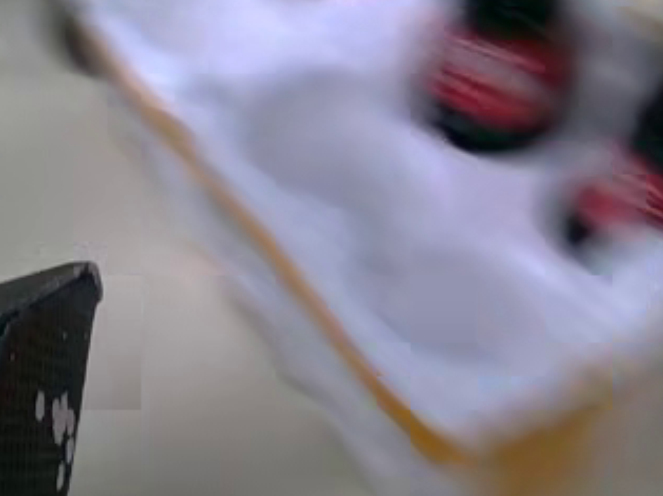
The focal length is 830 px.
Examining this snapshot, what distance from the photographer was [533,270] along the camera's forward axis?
254mm

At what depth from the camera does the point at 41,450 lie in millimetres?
77

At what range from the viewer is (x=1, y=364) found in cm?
7.0

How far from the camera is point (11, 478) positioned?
0.070 m

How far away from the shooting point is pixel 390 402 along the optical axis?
0.744 feet

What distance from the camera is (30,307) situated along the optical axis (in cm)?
7.8

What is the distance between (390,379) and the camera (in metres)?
0.224
